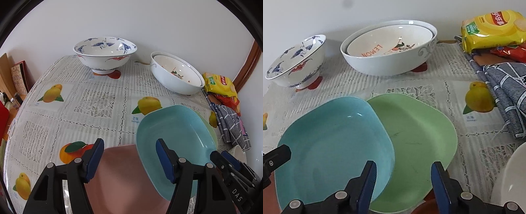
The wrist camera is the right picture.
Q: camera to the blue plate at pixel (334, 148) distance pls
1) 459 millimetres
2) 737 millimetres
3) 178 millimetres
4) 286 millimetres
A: 3)
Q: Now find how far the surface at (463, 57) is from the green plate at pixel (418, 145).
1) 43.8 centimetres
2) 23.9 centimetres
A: 2)
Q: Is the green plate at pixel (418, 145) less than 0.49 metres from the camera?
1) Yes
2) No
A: 1)
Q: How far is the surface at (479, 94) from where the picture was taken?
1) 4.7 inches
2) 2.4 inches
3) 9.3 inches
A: 3)
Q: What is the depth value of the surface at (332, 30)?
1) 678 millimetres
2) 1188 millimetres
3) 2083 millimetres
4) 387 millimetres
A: 4)
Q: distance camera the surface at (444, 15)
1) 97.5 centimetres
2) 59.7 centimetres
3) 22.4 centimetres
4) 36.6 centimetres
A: 4)
